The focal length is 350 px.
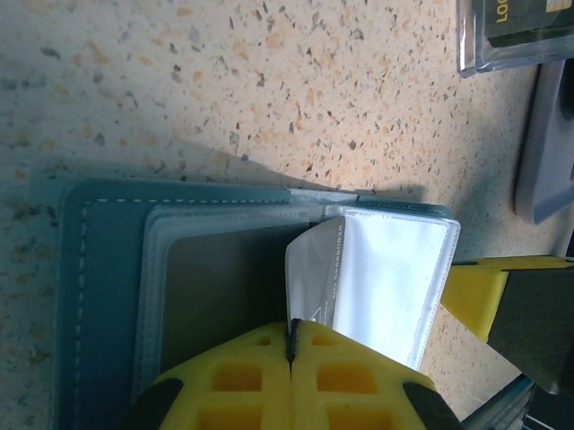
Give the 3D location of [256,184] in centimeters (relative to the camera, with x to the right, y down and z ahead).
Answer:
(-0.9, -0.9, 10.2)

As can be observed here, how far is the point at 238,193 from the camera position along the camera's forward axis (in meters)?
0.093

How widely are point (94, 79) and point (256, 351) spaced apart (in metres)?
0.065

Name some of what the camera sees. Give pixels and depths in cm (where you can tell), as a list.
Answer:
- grey-lilac mat (547, 152)
- grey credit card (314, 269): 11.7 cm

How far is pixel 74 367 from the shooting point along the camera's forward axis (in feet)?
0.233

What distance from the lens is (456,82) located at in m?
0.170

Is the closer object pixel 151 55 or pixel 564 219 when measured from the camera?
pixel 151 55

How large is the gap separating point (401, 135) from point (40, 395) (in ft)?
0.474

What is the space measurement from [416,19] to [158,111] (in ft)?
0.370

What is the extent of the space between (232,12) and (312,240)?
6.8 cm

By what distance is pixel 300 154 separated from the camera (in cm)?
11.1

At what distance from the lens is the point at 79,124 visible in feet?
0.227

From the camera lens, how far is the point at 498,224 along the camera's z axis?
0.262m

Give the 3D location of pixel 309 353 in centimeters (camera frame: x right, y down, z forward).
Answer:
(0.5, 2.9, 7.2)

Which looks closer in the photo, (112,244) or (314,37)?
(112,244)

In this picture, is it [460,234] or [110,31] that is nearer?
[110,31]

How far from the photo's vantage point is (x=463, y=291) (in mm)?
174

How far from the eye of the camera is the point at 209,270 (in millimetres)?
91
